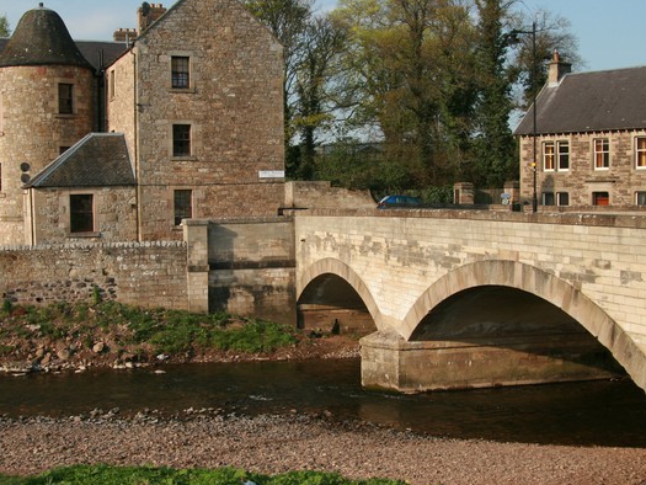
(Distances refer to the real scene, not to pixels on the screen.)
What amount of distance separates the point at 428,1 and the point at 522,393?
32021mm

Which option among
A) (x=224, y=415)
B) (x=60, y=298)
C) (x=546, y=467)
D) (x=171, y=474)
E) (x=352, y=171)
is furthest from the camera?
(x=352, y=171)

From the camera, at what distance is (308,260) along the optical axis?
28230 mm

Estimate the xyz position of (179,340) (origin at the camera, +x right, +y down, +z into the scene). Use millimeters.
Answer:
(-4530, 3078, 26340)

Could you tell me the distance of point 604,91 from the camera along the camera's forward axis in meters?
38.3

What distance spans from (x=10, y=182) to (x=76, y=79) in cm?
484

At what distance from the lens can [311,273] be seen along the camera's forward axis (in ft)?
90.9

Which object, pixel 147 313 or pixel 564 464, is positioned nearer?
pixel 564 464

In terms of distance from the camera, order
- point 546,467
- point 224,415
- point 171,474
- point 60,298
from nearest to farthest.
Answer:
1. point 171,474
2. point 546,467
3. point 224,415
4. point 60,298

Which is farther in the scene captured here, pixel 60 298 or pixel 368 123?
pixel 368 123

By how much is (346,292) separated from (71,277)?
930 centimetres

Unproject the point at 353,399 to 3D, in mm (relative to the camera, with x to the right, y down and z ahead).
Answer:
(761, 3938, 21376)

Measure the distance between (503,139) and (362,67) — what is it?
9.64 meters

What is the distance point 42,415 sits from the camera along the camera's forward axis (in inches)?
773

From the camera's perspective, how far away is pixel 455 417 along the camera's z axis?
19.6 m

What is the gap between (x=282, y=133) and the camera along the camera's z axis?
3208cm

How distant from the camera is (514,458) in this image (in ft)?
52.1

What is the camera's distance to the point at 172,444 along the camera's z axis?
16.8 m

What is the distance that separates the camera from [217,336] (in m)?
26.9

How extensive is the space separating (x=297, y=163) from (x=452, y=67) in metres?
9.86

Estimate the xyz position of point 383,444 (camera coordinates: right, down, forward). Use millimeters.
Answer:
(1197, 4052, 17115)

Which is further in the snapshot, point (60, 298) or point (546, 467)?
point (60, 298)

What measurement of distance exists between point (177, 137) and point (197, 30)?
3.95 m
